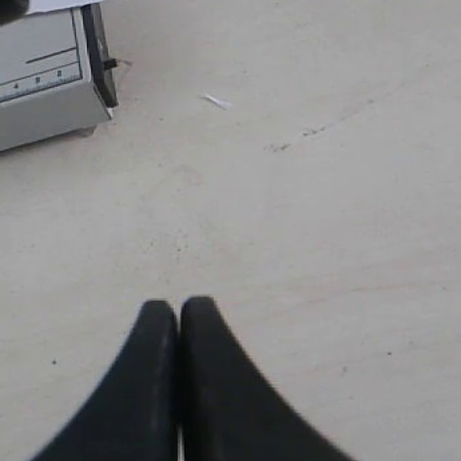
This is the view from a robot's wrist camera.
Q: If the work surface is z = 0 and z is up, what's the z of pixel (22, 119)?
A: 2.6 cm
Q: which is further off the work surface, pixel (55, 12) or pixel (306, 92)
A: pixel (55, 12)
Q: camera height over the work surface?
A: 25.6 cm
